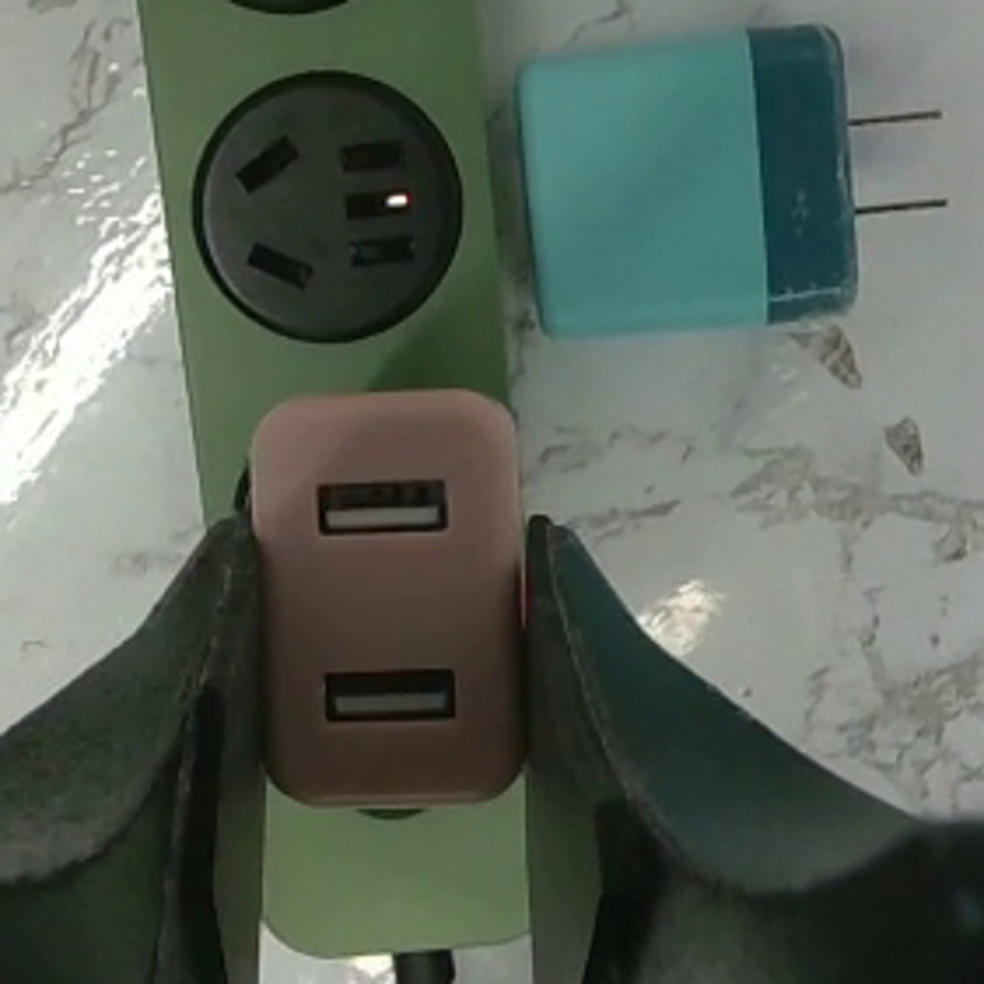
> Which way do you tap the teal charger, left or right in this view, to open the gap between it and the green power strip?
right
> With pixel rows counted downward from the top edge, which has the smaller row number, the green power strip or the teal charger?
the teal charger
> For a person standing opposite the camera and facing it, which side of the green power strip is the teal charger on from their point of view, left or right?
left
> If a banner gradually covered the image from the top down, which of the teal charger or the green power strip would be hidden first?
the teal charger
